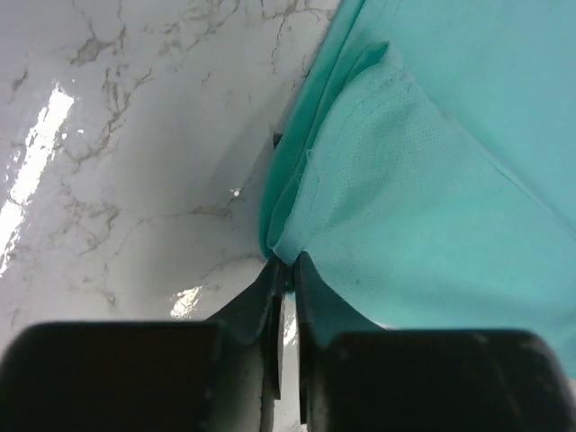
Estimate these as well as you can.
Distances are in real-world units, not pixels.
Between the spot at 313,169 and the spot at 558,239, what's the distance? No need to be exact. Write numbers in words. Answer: one hundred ninety millimetres
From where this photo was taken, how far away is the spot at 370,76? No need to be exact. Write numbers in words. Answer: one hundred forty-five millimetres
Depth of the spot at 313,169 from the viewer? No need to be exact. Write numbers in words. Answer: one hundred forty-three millimetres
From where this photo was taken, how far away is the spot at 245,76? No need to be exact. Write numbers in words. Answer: one hundred twenty-nine millimetres
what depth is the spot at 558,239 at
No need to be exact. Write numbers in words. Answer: two hundred twenty-nine millimetres
